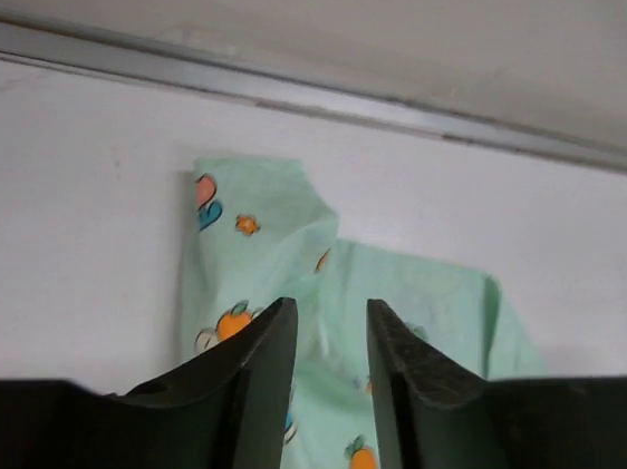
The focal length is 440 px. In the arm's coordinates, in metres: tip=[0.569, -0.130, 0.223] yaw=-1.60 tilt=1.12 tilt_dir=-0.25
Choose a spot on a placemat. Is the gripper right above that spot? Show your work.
Placemat: pixel (320, 275)
Spot straight below the gripper: (231, 325)
Offset right in the picture ≈ 0.069 m
Offset up in the picture ≈ 0.040 m
Picture right, in the arm's axes = (cos(yaw), sin(yaw)) = (cos(-1.60), sin(-1.60)) = (-0.029, -1.000)
Picture up, in the arm's axes = (-sin(yaw), cos(yaw)) = (1.000, -0.029)
Move = offset right × picture right + offset up × picture up = 0.069 × (-0.029, -1.000) + 0.040 × (1.000, -0.029) = (0.038, -0.070) m
Target = tip + move = (0.569, -0.130) + (0.038, -0.070) = (0.607, -0.200) m
Length of the move = √(0.038² + (-0.070)²) = 0.080 m
Lined up (within 0.02 m)? 0.080 ≥ 0.02, so no
